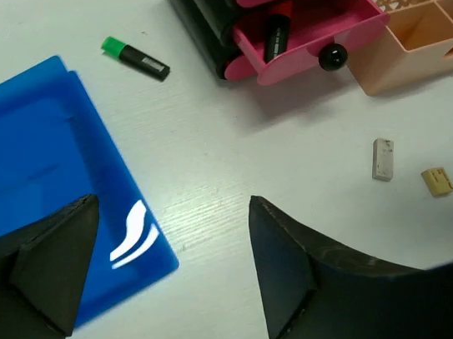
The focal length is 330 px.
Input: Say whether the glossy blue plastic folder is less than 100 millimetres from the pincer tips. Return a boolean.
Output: False
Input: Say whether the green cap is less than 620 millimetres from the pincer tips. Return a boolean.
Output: True
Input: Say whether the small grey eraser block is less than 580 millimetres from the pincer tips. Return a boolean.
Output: True
